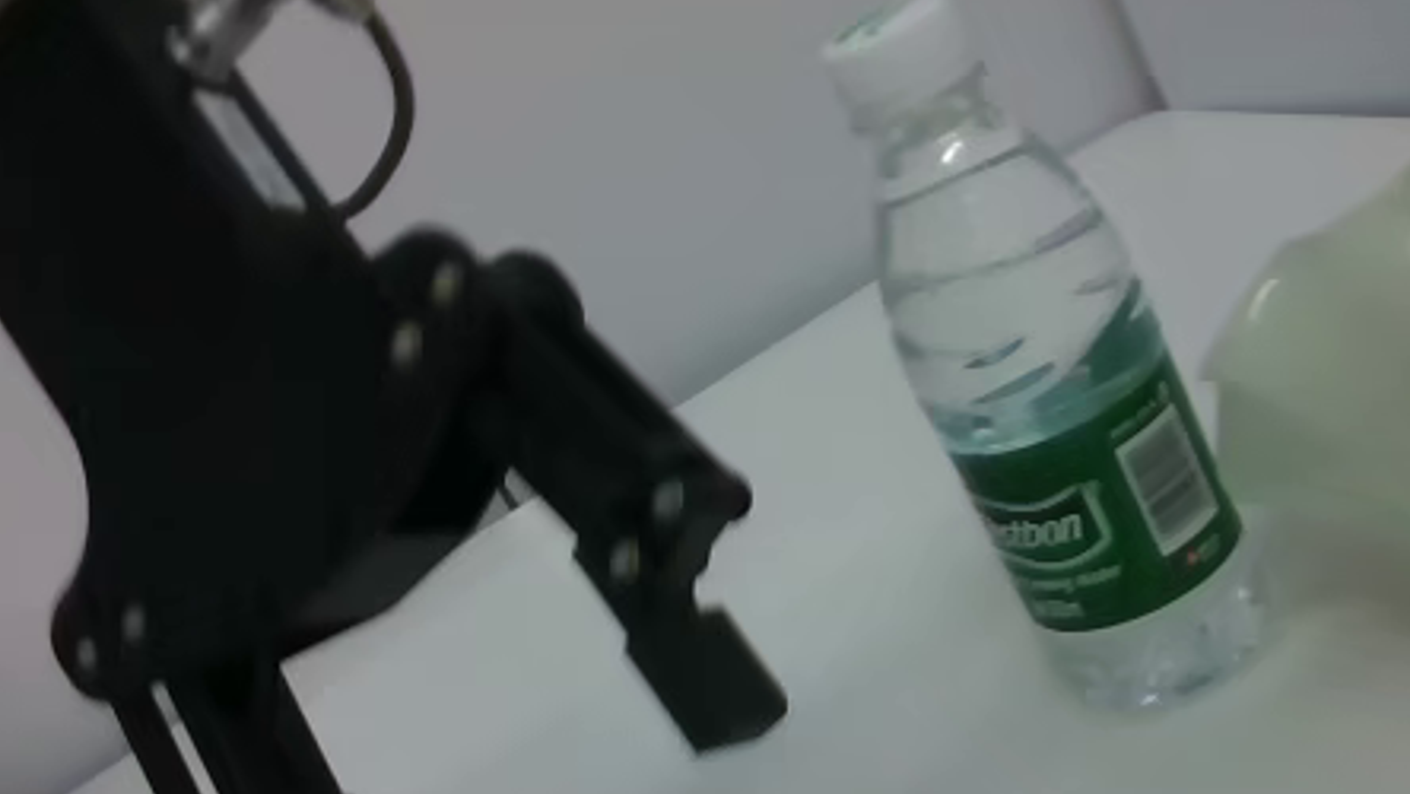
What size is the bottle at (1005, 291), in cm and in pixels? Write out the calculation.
Real size ≈ 17.7 cm
Edges: (875, 13), (1194, 691)
Apparent size = sqrt((1194 - 875)^2 + (691 - 13)^2) = 749 px
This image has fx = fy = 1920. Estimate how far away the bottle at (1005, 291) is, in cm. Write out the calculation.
Depth = focal length * real size / apparent size = 1920 * 17.7 / 749 = 45.4 cm
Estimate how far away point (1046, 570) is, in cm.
46.4
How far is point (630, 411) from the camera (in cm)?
29.0
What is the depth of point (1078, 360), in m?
0.44
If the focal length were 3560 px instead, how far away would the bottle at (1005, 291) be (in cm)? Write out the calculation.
Depth = focal length * real size / apparent size = 3560 * 17.7 / 749 = 84.1 cm
